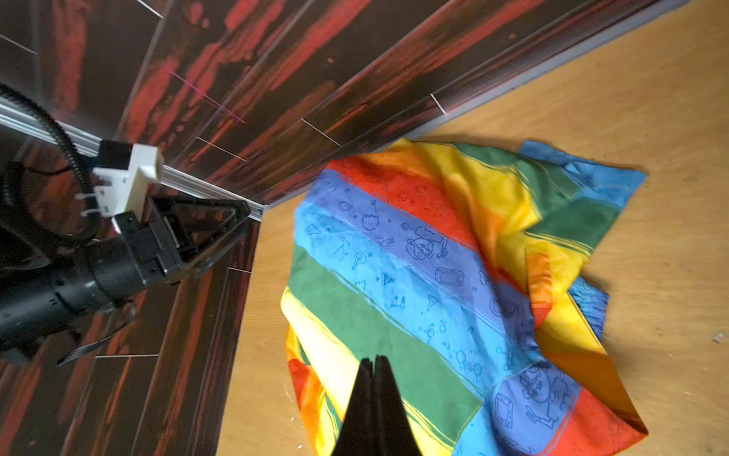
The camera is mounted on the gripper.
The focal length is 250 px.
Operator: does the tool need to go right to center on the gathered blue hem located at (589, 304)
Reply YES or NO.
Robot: YES
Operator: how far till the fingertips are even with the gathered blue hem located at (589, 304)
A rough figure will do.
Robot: The gathered blue hem located at (589, 304) is 13 centimetres ahead.
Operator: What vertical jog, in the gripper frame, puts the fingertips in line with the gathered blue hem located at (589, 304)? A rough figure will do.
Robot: In the gripper's own frame, the vertical correction needed to align with the gathered blue hem located at (589, 304) is 10 centimetres down.
